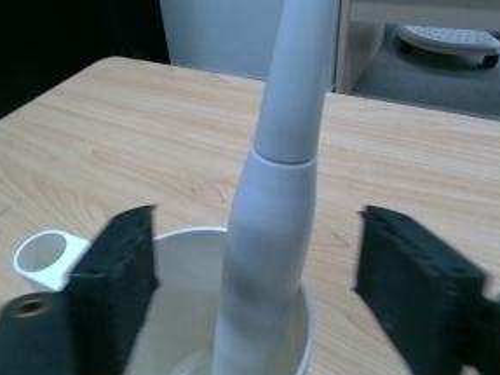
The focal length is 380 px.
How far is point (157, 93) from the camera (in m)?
0.44
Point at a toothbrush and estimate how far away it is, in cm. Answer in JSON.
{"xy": [270, 220], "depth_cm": 10.3}
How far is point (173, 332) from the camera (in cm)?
17.2
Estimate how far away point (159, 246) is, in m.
0.14
